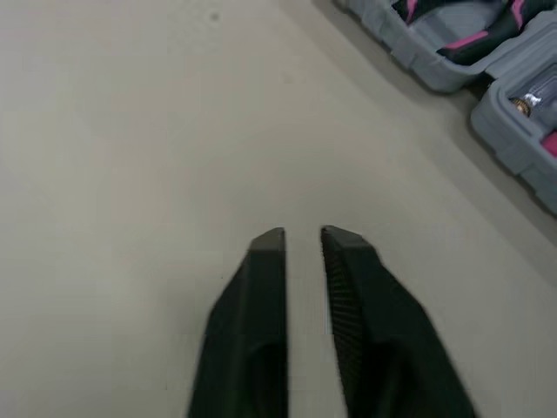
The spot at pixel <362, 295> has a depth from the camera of 6 centimeters.
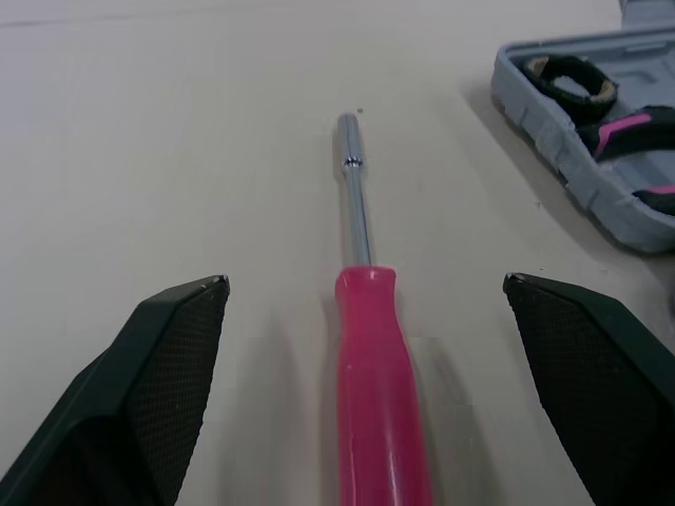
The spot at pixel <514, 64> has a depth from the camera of 20 centimeters.
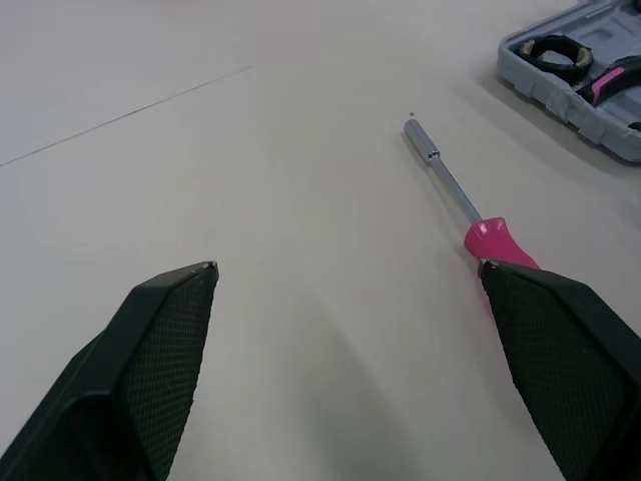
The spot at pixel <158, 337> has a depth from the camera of 7 centimeters.
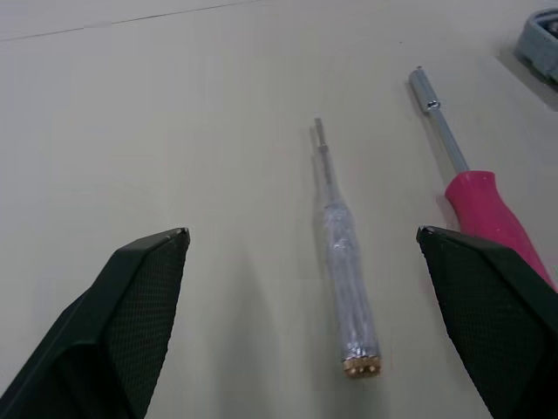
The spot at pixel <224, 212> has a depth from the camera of 16 centimeters.
